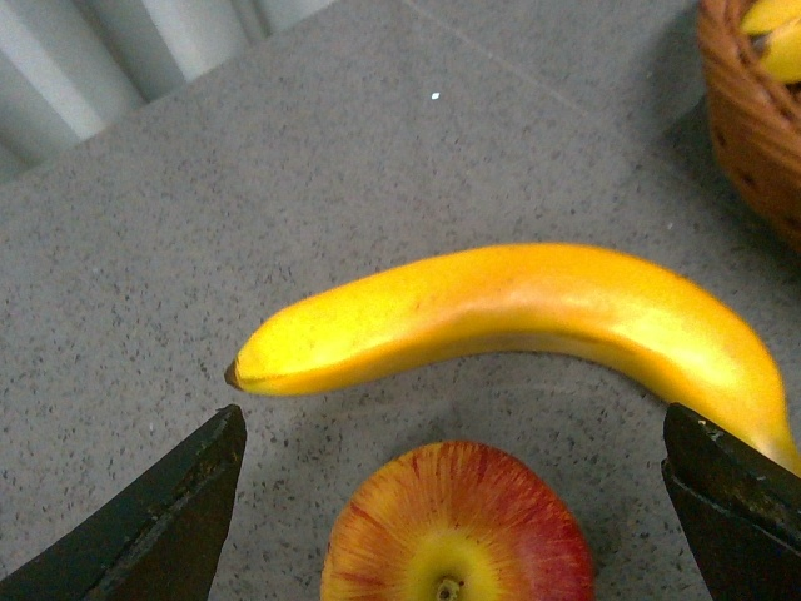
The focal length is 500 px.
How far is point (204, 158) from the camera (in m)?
0.277
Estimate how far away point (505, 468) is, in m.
0.117
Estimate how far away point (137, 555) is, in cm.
6.5
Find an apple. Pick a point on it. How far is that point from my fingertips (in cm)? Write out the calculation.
Where the fingertips would meet: pixel (443, 412), depth: about 10.2 cm
Apple: pixel (457, 527), depth: about 11.0 cm
Ahead = object depth - fingertip depth = 11.0 - 10.2 = 0.8 cm
Right of the fingertips: about 0.4 cm
Down from the fingertips: about 2.7 cm
Distance = sqrt(ahead^2 + right^2 + down^2) = sqrt(0.8^2 + 0.4^2 + 2.7^2) = 2.8 cm
